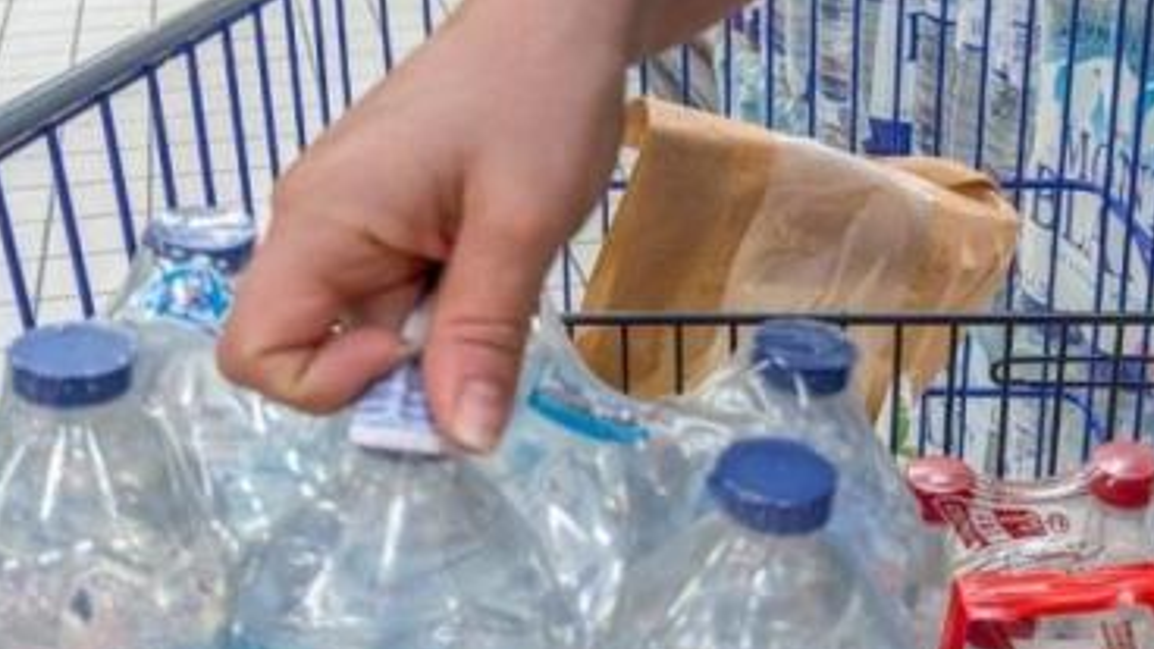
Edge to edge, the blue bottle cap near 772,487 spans 1.3 inches.
